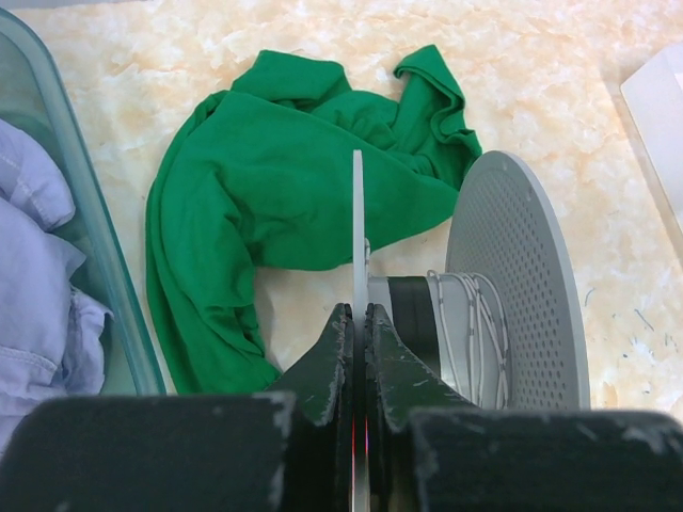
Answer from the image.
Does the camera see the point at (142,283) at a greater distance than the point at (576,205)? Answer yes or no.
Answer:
No
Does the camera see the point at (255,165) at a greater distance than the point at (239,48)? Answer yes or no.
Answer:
No
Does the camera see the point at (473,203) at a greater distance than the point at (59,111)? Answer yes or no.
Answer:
No
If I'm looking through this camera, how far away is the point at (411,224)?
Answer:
0.362 metres
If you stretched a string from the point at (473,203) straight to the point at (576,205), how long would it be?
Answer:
0.251 metres
